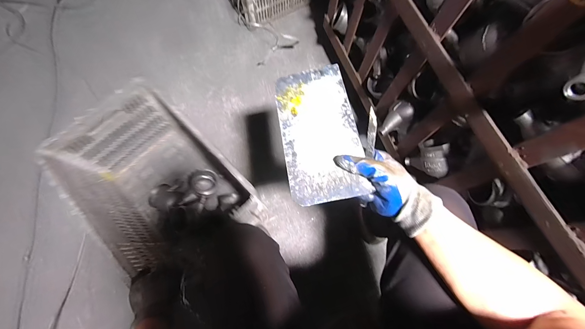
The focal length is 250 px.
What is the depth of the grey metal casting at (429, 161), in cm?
62.6
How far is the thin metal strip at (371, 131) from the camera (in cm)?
35.5
